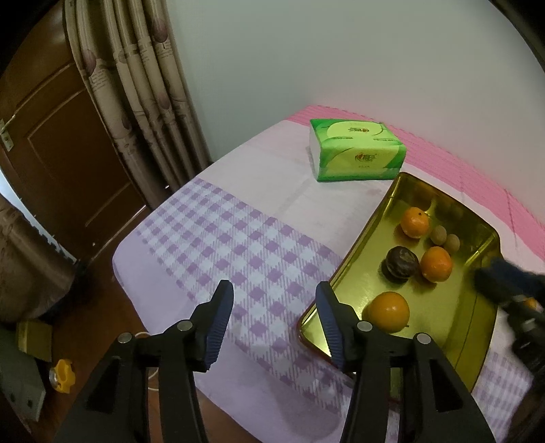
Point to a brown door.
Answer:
[65, 164]

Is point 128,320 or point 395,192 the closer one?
point 395,192

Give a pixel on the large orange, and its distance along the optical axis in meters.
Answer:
(387,311), 0.149 meters

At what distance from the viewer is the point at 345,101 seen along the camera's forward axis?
1.451 feet

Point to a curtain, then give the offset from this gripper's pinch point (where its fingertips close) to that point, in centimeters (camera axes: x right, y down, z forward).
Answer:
(143,89), offset (-55.8, -64.2, 48.2)

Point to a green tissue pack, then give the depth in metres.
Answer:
(357,153), 0.254 metres

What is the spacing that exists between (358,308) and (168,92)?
3.552 ft

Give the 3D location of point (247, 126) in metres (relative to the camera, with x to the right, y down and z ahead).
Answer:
(-0.104, -0.411, 0.751)

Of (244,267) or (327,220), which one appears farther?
(327,220)

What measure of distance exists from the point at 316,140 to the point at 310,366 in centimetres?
27.4

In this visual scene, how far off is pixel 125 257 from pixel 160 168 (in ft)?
2.647

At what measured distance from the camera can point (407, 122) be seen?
371 millimetres

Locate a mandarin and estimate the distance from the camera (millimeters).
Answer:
(436,263), 166 millimeters

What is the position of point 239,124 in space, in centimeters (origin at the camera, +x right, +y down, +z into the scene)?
(-13.9, -43.2, 76.7)

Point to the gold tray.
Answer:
(475, 327)

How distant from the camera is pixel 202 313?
87 millimetres

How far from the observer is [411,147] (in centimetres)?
34.4

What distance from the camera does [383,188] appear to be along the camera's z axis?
27.8 centimetres

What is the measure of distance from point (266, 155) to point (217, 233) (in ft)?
0.574

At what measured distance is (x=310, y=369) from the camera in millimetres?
155

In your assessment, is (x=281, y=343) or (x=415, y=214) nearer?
(x=281, y=343)

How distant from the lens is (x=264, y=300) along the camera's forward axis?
20.0cm

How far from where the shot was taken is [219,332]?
8.7 centimetres
